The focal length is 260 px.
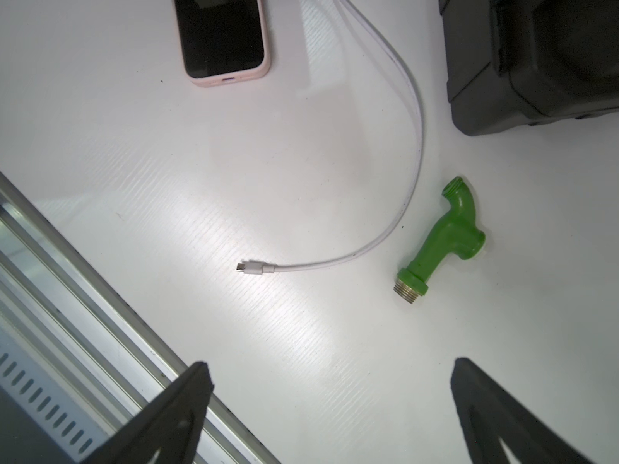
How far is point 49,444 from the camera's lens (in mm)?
270

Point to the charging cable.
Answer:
(421, 133)

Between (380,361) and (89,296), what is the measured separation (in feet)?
0.913

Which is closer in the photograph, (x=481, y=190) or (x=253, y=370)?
(x=481, y=190)

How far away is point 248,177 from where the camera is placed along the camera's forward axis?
0.241 metres

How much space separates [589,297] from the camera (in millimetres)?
220

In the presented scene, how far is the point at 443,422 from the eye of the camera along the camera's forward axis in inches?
9.49

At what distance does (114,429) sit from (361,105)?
365 mm

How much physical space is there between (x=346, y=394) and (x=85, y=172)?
1.014 feet

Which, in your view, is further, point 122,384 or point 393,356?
point 122,384

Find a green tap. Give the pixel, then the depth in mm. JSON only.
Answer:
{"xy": [442, 237], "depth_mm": 210}

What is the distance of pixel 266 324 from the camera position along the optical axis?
0.248 meters

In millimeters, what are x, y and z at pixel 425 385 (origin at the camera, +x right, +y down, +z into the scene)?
(110, 134, 239)

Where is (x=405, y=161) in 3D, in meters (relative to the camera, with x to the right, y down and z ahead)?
(0.087, -0.059, 0.226)

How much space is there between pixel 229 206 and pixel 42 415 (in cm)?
25.7

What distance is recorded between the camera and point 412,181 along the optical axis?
226mm

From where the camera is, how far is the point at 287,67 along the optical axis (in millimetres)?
232

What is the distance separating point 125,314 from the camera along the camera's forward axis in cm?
26.1
